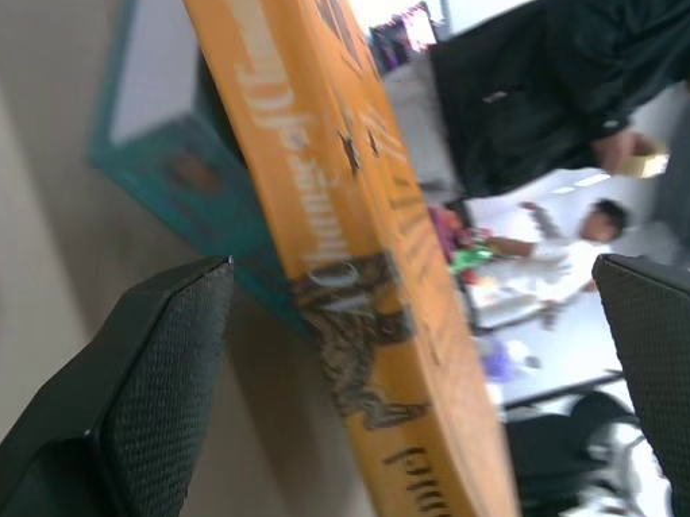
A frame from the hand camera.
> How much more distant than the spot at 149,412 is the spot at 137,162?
The depth of the spot at 137,162 exceeds that of the spot at 149,412 by 8cm.
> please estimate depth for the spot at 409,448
The distance from the camera to the spot at 409,448 is 11cm.
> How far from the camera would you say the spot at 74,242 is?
In this image, the depth of the spot at 74,242 is roughly 13cm.
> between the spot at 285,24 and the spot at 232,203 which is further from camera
Between the spot at 285,24 and the spot at 232,203, the object deeper in the scene is the spot at 232,203.
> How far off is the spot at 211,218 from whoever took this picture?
The spot at 211,218 lies at roughly 16cm from the camera.
